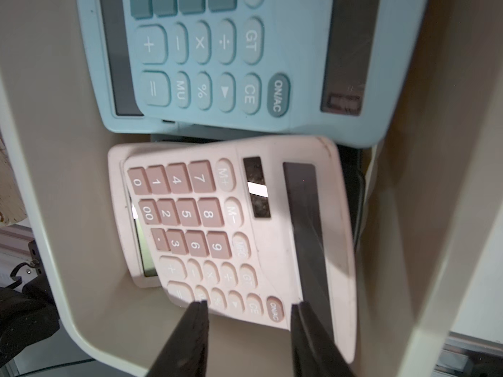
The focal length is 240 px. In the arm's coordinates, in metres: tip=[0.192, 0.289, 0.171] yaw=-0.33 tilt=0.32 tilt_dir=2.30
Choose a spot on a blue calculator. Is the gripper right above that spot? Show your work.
Blue calculator: at (228, 51)
Going straight down, the gripper lands at: (277, 251)
Offset right in the picture ≈ -0.027 m
Offset up in the picture ≈ 0.097 m
Picture right, in the arm's axes = (cos(yaw), sin(yaw)) = (cos(-0.33), sin(-0.33)) = (0.946, -0.324)
Picture up, in the arm's axes = (-sin(yaw), cos(yaw)) = (0.324, 0.946)
Move = offset right × picture right + offset up × picture up = -0.027 × (0.946, -0.324) + 0.097 × (0.324, 0.946) = (0.006, 0.101) m
Target = tip + move = (0.192, 0.289) + (0.006, 0.101) = (0.198, 0.390) m
Length of the move = √(0.006² + 0.101²) = 0.101 m
Lined up (within 0.02 m)? 0.101 ≥ 0.02, so no
